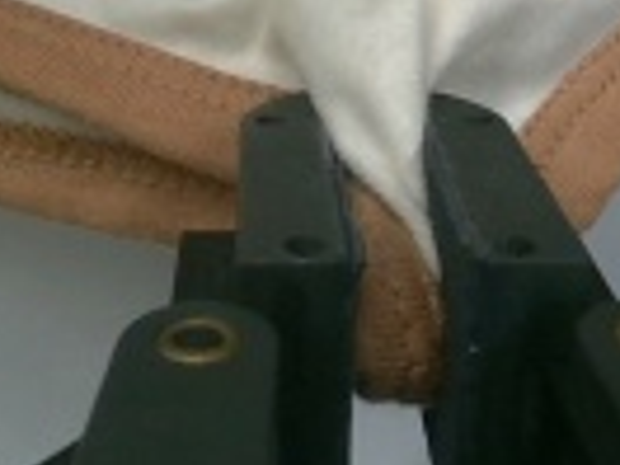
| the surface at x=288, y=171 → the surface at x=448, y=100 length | 0.03 m. |
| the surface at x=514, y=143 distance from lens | 0.10 m. |
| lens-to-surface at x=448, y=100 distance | 0.12 m. |
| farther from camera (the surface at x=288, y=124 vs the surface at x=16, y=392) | The surface at x=16, y=392. |
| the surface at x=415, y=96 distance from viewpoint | 0.11 m. |
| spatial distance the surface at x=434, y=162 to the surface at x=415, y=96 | 0.02 m. |
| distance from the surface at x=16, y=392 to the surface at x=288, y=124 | 0.08 m. |
